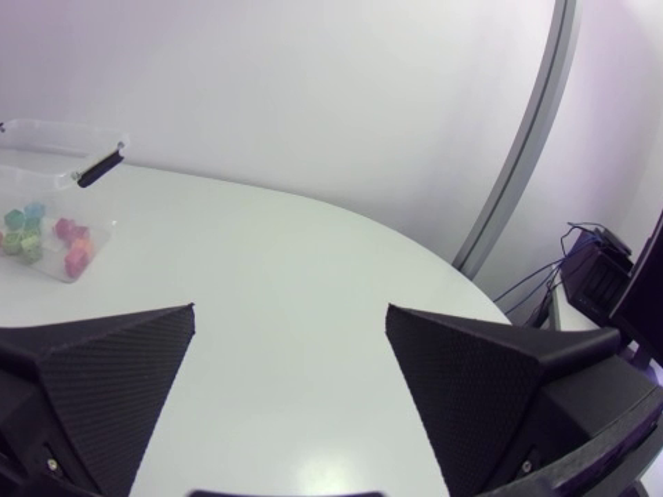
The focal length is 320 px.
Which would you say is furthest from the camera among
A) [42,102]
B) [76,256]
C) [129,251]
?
[42,102]

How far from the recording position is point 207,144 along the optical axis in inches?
26.98

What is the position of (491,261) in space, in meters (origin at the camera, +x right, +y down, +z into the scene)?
(0.607, 0.055, 1.084)

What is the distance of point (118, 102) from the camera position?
56.9 cm

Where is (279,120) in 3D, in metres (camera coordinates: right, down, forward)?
(-0.117, -0.300, 0.687)

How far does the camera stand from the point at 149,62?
0.537 m

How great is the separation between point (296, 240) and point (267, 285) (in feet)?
0.494

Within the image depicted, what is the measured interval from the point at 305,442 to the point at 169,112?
717 mm

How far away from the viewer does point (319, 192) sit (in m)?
0.814

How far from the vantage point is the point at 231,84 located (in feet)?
2.018

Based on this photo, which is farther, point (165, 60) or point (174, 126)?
point (174, 126)

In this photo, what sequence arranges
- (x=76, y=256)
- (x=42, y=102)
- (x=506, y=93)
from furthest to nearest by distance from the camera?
(x=506, y=93) > (x=42, y=102) > (x=76, y=256)

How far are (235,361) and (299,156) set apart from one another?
54.2cm

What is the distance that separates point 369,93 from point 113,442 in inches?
30.34

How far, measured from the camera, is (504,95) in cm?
72.4

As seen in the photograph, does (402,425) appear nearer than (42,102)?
Yes

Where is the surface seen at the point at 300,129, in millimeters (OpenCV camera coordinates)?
(-70, -284, 707)

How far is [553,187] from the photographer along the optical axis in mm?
934

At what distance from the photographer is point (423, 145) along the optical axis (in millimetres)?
782

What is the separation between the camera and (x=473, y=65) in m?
0.666

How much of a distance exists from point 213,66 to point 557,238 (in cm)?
138.4

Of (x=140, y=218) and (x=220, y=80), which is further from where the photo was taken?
(x=220, y=80)

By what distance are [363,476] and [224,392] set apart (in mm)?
180
